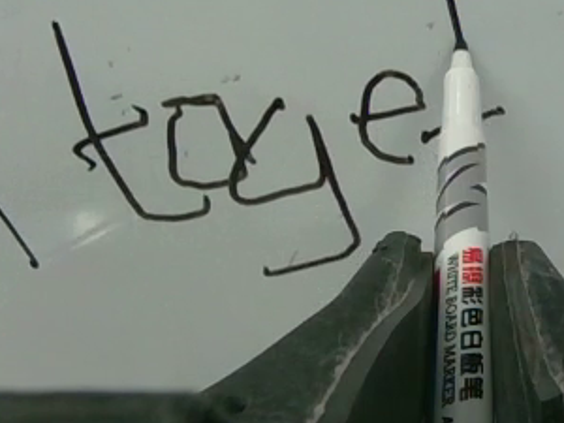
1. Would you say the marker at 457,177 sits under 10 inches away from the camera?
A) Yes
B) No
A
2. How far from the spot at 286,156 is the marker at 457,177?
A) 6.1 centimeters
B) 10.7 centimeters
A
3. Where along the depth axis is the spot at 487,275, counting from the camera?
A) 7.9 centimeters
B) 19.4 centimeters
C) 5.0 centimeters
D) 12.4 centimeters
D
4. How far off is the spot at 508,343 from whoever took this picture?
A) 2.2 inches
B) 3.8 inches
B
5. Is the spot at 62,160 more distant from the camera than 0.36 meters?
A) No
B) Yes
A
